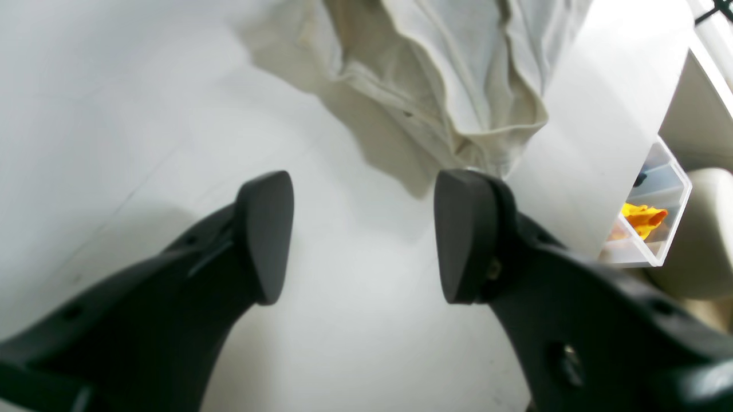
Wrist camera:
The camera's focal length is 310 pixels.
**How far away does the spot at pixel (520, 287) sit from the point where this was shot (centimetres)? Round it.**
8 centimetres

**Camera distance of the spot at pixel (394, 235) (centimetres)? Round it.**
20 centimetres

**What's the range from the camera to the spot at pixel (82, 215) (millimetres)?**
145 millimetres

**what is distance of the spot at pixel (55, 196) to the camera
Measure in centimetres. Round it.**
14 centimetres

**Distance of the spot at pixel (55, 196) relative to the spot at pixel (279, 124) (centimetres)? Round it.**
11 centimetres

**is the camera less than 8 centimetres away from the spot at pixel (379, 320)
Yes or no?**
no

